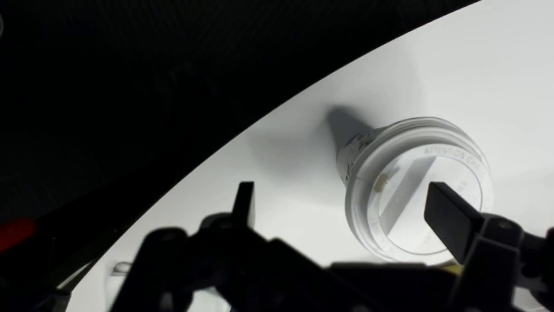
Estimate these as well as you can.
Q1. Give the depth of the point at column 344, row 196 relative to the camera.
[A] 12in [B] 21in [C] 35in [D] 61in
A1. A

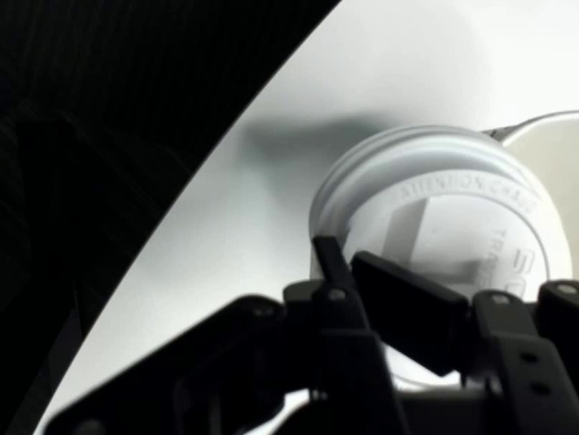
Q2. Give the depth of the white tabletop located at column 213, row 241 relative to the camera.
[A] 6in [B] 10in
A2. B

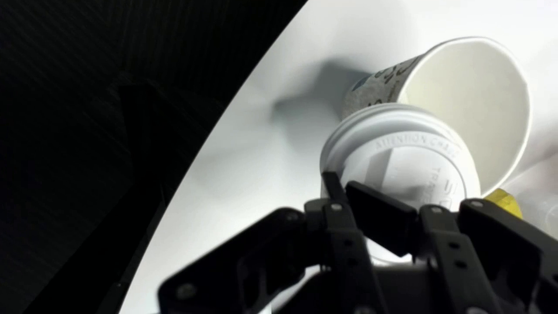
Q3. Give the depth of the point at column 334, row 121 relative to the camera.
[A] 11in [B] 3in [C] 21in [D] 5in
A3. A

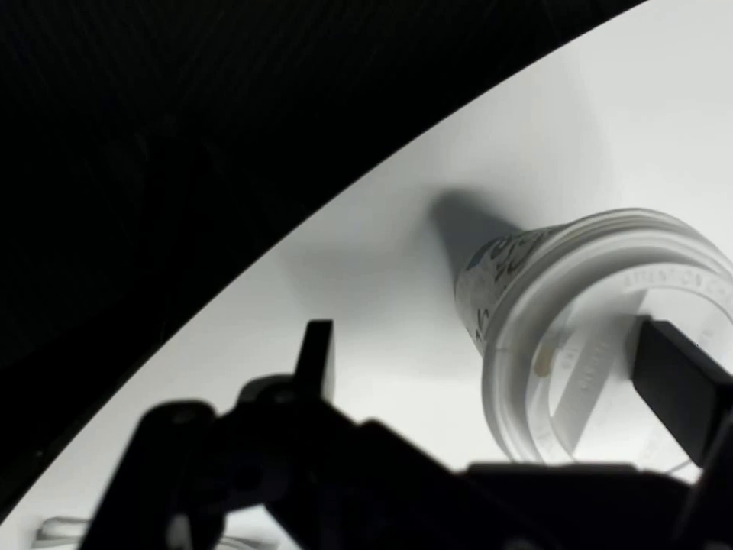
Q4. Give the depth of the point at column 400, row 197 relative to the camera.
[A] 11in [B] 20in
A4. A

